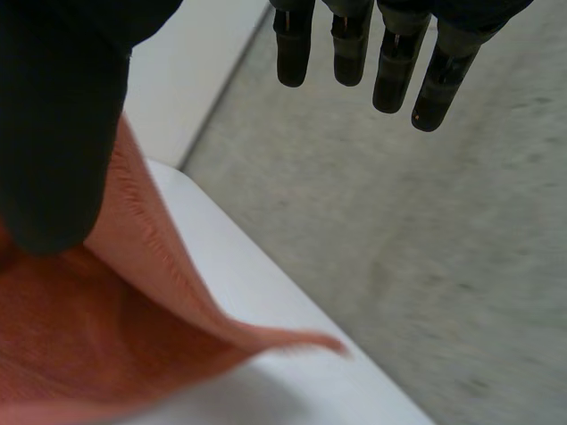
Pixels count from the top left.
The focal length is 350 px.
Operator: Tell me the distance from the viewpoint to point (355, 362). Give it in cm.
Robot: about 48.2 centimeters
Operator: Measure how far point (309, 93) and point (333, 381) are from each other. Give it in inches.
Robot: about 21.2 inches
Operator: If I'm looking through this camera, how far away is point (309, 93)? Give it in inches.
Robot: about 28.1 inches
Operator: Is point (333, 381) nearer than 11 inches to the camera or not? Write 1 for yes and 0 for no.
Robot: 0
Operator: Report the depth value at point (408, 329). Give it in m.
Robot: about 0.500 meters
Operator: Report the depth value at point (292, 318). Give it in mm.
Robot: about 488 millimeters
